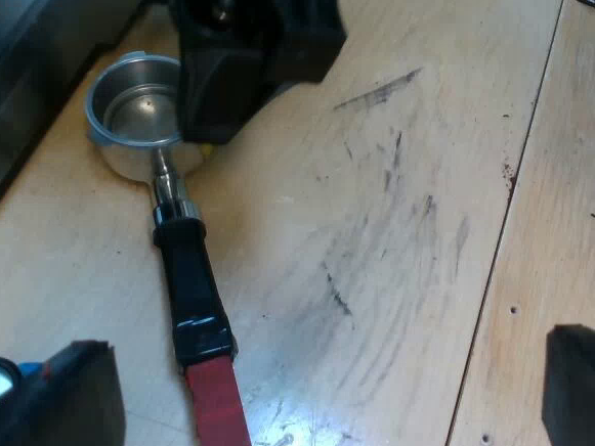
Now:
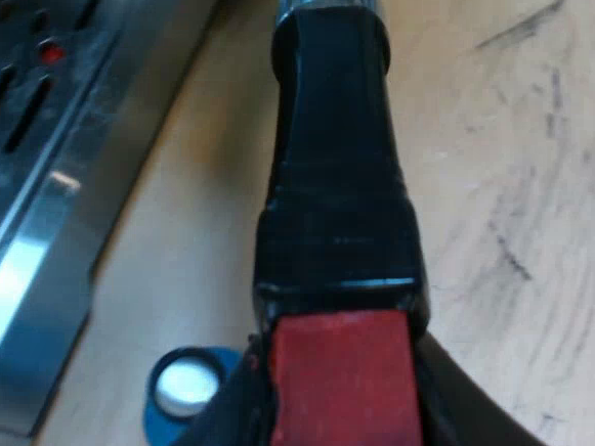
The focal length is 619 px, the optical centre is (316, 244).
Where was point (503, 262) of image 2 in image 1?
[328, 298]
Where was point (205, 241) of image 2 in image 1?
[59, 262]
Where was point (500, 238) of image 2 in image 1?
[329, 277]
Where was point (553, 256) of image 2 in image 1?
[373, 295]
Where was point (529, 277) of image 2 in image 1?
[349, 312]
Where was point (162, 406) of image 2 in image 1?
out of view
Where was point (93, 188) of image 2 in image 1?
out of view
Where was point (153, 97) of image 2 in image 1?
[18, 130]
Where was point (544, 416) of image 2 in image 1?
[343, 435]
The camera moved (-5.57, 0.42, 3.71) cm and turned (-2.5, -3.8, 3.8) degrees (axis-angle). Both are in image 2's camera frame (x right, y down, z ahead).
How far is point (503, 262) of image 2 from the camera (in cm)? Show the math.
Match in image 1: (328, 298)
Lens distortion: small
Without the rotation = (328, 298) rotated by (2.5, 3.8, -3.8) degrees = (372, 269)
Disparity in x = 372 − 503 = -131 px
Pixels from centre = 372 − 316 = 56 px
Depth = (focal length × move right − pixels from centre × move ahead) ÷ disparity = (619 × (-5.57) − 56 × 3.71) ÷ (-131) = (-3447.83 − 207.76) ÷ (-131) = -3655.59 ÷ (-131) = 27.9 cm
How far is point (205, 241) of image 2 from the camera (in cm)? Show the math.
Match in image 1: (59, 262)
Lens distortion: small
Without the rotation = (59, 262) rotated by (2.5, 3.8, -3.8) degrees = (107, 250)
Disparity in x = 107 − 205 = -98 px
Pixels from centre = 107 − 316 = -209 px
Depth = (focal length × move right − pixels from centre × move ahead) ÷ disparity = (619 × (-5.57) − (-209) × 3.71) ÷ (-98) = (-3447.83 − (-775.39)) ÷ (-98) = -2672.44 ÷ (-98) = 27.3 cm
